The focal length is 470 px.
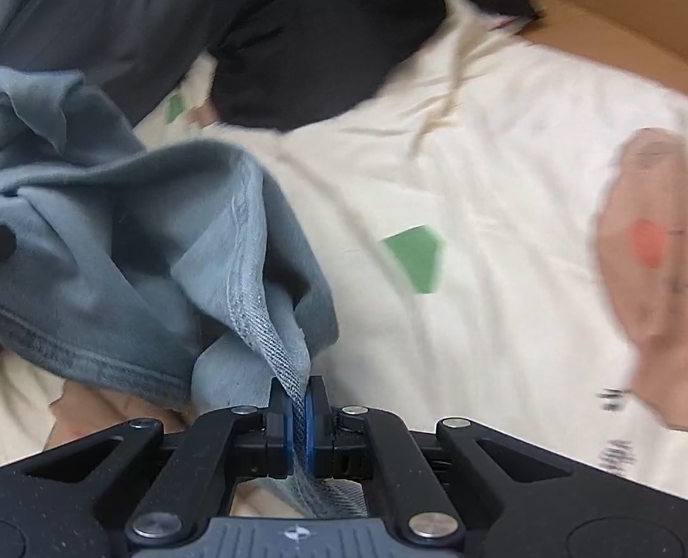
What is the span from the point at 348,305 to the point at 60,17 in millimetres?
462

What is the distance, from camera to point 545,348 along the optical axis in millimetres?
276

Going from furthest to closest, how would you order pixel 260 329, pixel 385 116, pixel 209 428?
pixel 385 116 → pixel 260 329 → pixel 209 428

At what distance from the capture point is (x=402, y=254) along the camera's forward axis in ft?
1.098

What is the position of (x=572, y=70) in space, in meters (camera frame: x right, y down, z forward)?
(0.222, -0.197, 0.377)

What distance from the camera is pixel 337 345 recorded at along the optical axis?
1.035 feet

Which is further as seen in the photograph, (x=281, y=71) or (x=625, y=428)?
(x=281, y=71)

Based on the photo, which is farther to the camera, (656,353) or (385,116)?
(385,116)

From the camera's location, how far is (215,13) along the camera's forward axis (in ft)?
1.504

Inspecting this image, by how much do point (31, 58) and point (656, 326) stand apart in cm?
65.6

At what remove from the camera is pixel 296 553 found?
2.01 inches

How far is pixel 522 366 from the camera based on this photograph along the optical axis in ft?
0.903

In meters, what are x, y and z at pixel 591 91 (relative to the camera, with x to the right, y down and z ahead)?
(0.229, -0.169, 0.358)

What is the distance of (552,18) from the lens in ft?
1.488

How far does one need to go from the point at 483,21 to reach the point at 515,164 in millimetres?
202

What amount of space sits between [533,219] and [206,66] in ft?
1.328

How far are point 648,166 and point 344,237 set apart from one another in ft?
0.812

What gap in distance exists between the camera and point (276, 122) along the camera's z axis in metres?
0.424

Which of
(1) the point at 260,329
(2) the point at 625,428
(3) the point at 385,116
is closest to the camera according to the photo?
(1) the point at 260,329

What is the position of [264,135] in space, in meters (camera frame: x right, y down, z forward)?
(-0.074, -0.135, 0.419)

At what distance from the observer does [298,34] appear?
0.419 metres
